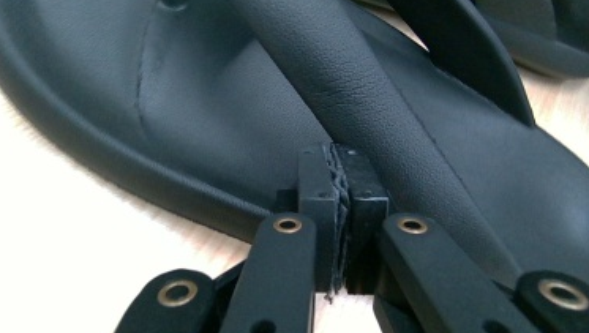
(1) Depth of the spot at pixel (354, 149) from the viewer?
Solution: It's about 10.3 centimeters away.
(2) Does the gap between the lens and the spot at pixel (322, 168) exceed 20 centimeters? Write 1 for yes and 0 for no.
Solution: 0
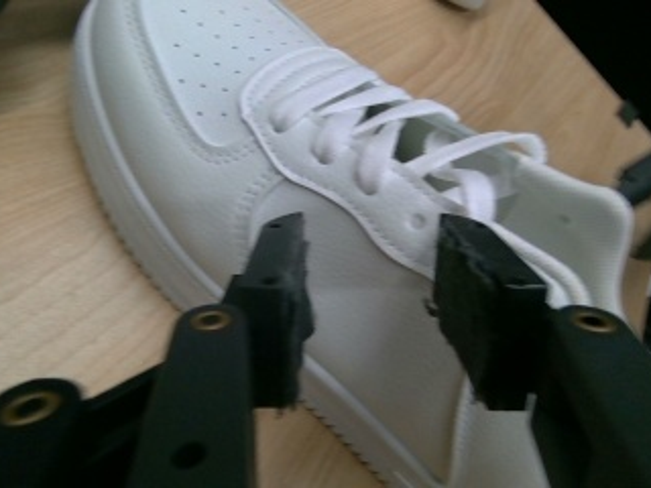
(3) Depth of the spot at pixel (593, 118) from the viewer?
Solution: It's about 41.0 centimeters away.
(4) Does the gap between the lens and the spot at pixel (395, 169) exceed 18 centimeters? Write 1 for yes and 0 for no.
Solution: 0
